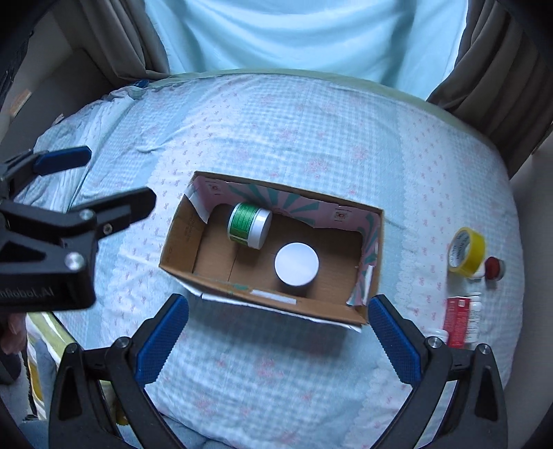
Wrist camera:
1. Depth to the point at 402,310, please.
319 millimeters.
2. Could you estimate how much farther the point at 165,97 is from the camera than the point at 378,368?
281 millimeters.
3. For this photo, is the point at 213,68 or the point at 208,296 closer to the camera?
The point at 208,296.
